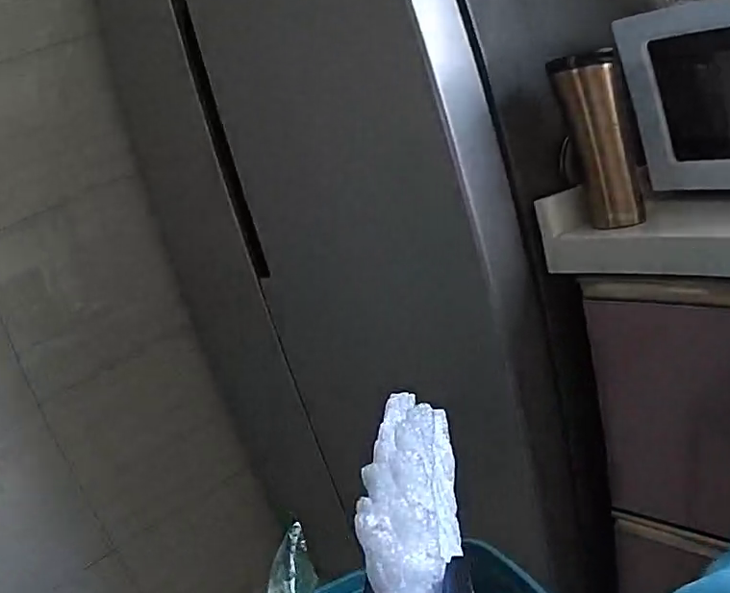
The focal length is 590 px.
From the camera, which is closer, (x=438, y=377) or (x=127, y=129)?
(x=438, y=377)

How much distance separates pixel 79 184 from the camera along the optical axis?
121.9 centimetres

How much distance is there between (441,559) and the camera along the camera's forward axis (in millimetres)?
124

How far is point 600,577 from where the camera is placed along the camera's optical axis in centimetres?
75.7

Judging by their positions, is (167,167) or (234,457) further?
(234,457)

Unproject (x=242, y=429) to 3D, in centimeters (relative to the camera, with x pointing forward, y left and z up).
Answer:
(136.7, 29.4, -30.8)

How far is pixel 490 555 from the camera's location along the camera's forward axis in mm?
358

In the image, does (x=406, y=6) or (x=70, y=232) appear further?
(x=70, y=232)

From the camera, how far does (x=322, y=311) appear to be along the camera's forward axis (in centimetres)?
89.2

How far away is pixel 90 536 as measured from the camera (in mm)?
1183

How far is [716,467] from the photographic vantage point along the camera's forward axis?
547 mm

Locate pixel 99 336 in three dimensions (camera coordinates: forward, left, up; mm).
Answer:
(1238, 596, -65)

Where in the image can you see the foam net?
(413, 531)

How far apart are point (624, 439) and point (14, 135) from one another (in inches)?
51.84

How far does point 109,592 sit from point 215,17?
4.075ft

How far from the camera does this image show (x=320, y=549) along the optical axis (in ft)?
4.204

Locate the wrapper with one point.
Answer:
(289, 588)

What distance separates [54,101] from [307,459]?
999 millimetres

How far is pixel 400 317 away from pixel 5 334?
892 millimetres
